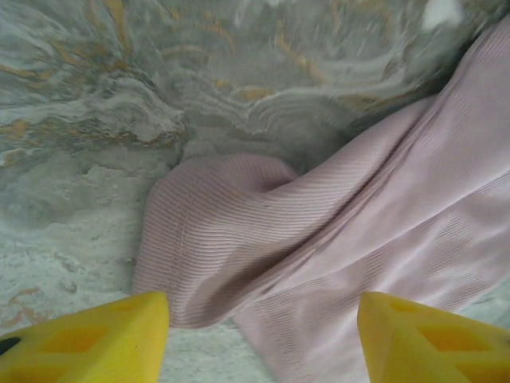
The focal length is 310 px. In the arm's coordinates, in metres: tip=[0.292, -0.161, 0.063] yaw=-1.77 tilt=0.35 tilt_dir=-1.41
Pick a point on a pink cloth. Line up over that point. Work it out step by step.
Pink cloth: pixel (264, 246)
Going straight down, the gripper lands at: (237, 259)
Offset right in the picture ≈ 0.010 m
Offset up in the picture ≈ 0.004 m
Picture right, in the arm's axes = (cos(yaw), sin(yaw)) = (cos(-1.77), sin(-1.77)) = (-0.198, -0.980)
Picture up, in the arm's axes = (-sin(yaw), cos(yaw)) = (0.980, -0.198)
Move = offset right × picture right + offset up × picture up = 0.010 × (-0.198, -0.980) + 0.004 × (0.980, -0.198) = (0.002, -0.011) m
Target = tip + move = (0.292, -0.161) + (0.002, -0.011) = (0.294, -0.172) m
Distance to move = √(0.002² + (-0.011)²) = 0.011 m
Lined up already (within 0.02 m)? 0.011 < 0.02, so yes
